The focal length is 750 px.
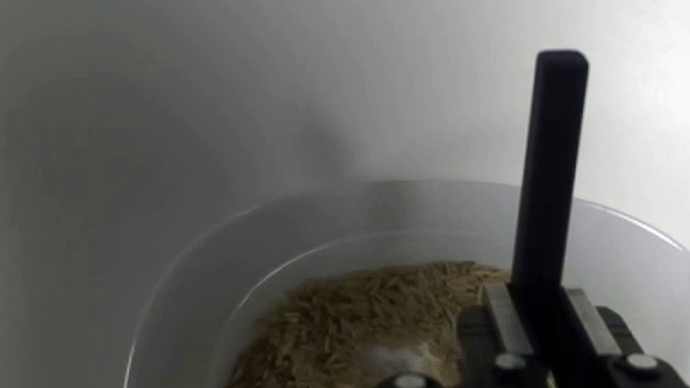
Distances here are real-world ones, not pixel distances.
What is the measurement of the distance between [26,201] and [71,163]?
22mm

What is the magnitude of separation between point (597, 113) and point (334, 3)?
0.324 feet

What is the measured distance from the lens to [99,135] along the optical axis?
0.275 m

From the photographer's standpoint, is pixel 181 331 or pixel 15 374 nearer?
pixel 181 331

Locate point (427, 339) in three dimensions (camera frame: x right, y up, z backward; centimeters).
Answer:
(3.0, -5.4, -26.8)

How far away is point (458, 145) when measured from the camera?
263 mm

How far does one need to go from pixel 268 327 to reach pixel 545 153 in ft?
0.481

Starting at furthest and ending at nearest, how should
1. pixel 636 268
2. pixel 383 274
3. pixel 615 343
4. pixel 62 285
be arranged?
pixel 62 285 → pixel 383 274 → pixel 636 268 → pixel 615 343

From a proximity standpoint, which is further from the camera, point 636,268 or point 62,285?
point 62,285

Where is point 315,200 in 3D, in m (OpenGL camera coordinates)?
(-0.010, -0.003, -0.269)

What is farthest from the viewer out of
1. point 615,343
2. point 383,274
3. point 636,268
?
point 383,274

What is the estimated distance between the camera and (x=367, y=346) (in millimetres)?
271

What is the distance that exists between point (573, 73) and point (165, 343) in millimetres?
180

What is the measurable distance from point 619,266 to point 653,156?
6.1 centimetres

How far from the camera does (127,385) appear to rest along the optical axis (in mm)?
269

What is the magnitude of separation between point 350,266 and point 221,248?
0.154ft

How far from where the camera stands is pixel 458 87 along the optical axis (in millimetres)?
260

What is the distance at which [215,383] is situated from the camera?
269 mm

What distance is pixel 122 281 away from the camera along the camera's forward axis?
281mm

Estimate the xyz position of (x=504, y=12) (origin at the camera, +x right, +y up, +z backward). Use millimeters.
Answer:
(55, 62, -255)

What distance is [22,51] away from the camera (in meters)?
0.273

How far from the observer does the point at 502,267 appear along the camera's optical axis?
10.13 inches
